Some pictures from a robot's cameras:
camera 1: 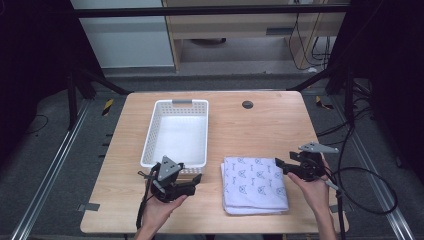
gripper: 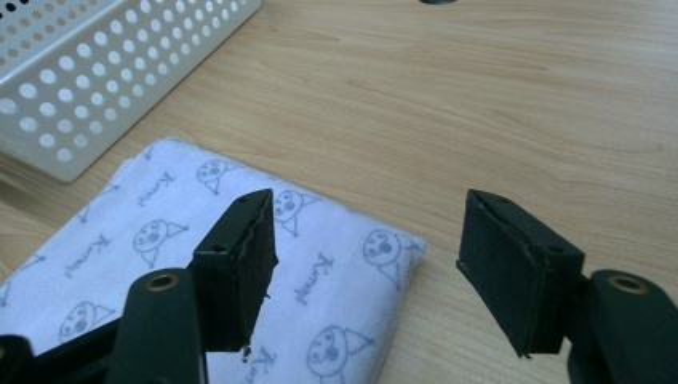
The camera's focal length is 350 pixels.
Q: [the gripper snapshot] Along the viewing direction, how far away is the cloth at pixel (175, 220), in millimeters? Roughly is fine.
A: Its depth is about 196 mm.
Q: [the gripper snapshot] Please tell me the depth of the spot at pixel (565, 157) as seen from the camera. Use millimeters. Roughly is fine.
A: Approximately 215 mm.
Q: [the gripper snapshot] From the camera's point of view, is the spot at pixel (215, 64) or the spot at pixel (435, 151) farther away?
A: Farther: the spot at pixel (215, 64)
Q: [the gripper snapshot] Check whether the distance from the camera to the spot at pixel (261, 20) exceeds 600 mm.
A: no
